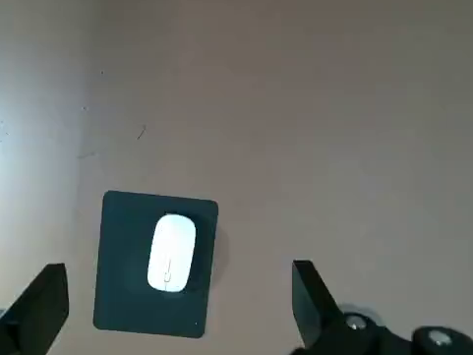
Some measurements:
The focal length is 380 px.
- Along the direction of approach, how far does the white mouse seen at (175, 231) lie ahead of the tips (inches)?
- 13.7 inches
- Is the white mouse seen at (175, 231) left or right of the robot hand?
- Left
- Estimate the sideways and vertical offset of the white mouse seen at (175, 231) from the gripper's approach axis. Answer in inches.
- Left: 1.2 inches, down: 4.9 inches
